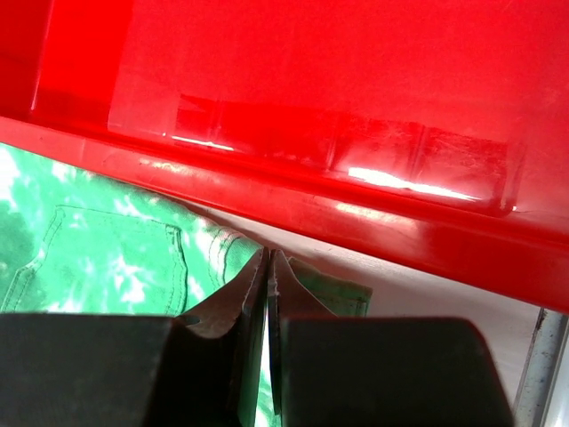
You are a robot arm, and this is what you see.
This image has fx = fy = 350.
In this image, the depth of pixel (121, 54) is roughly 24.5 cm.
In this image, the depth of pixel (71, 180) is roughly 23.8 cm.
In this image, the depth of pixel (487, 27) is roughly 14.3 cm.
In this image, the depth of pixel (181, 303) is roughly 20.5 cm.
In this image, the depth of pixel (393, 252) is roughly 8.4 cm.
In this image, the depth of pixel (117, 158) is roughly 12.9 cm.
